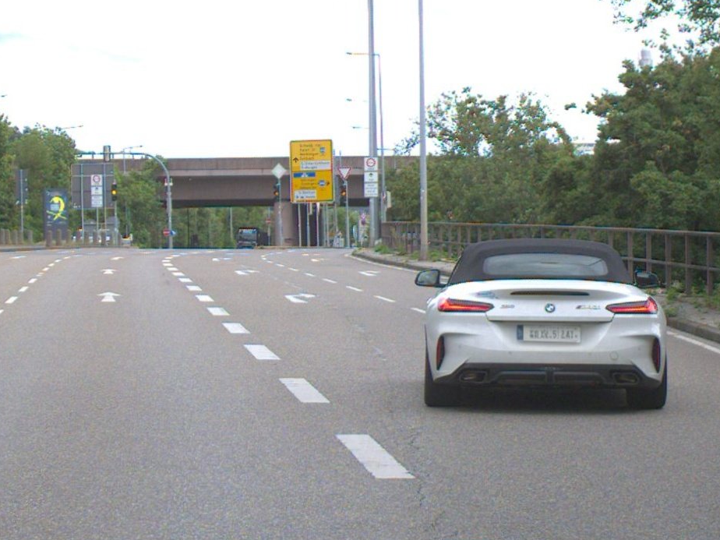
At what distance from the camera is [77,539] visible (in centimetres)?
1229

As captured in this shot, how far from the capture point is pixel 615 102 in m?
54.6

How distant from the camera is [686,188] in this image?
5284cm

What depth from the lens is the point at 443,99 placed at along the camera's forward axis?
73.9m

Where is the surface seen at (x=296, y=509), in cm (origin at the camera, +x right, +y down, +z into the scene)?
(-32, 122, 1366)

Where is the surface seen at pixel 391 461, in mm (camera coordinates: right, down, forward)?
(194, 1168, 16409)

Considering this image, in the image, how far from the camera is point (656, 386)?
19571 millimetres

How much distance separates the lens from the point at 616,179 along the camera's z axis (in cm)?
5511

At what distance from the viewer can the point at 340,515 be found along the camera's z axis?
531 inches

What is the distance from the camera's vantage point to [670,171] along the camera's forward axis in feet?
174

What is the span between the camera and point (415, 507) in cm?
1389
